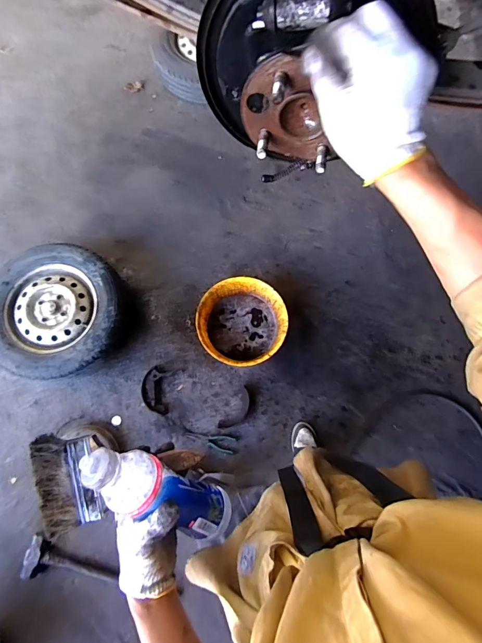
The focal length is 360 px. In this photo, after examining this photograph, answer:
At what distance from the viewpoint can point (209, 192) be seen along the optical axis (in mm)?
1686

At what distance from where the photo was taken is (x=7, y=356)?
1.356 metres

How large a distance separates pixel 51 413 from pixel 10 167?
120.9cm

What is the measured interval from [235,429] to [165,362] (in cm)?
39.4

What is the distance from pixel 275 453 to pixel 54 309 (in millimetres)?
1033

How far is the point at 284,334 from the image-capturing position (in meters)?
1.393

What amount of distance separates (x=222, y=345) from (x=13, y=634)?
1226 mm

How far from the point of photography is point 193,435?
1.418 meters

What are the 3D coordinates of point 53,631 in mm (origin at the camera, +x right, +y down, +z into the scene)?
(-652, 1076, 1250)

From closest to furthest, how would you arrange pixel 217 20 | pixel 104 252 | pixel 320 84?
pixel 320 84
pixel 217 20
pixel 104 252

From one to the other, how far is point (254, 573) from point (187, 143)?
174.5 centimetres

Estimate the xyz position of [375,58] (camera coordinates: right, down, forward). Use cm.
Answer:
(10.3, -20.2, 27.6)

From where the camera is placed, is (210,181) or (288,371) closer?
(288,371)

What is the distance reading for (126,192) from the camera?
1735 mm

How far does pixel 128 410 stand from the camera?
1461mm

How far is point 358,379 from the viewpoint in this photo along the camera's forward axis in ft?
4.949

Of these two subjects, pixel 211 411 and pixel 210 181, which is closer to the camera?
pixel 211 411

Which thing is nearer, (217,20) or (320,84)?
(320,84)

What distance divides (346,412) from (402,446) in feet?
0.802

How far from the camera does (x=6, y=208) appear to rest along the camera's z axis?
1.672m

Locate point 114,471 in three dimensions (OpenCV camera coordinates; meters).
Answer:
(-0.131, 0.155, 0.374)

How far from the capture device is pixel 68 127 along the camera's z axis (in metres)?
1.736

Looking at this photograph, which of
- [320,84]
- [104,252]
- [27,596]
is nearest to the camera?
[320,84]
